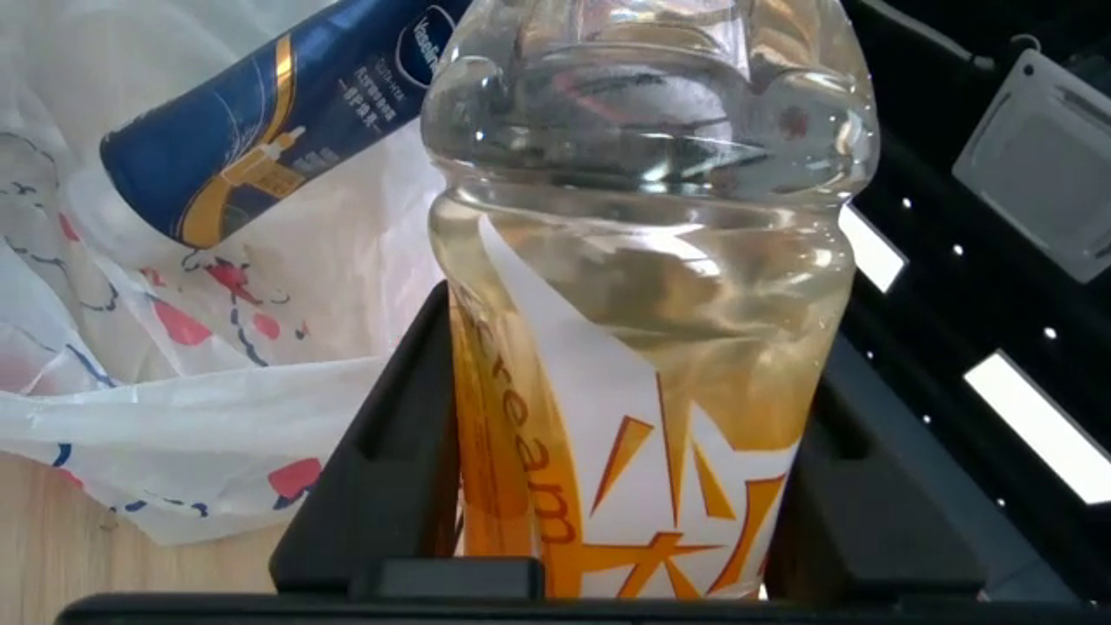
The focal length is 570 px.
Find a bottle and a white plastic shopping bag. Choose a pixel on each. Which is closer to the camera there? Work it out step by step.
Bottle: at (221, 153), depth: about 23.2 cm
White plastic shopping bag: at (183, 422), depth: about 16.8 cm
Depths: 16.8 < 23.2
Closer: white plastic shopping bag
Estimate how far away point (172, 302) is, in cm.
25.8
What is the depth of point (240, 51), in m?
0.287
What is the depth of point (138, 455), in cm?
16.2
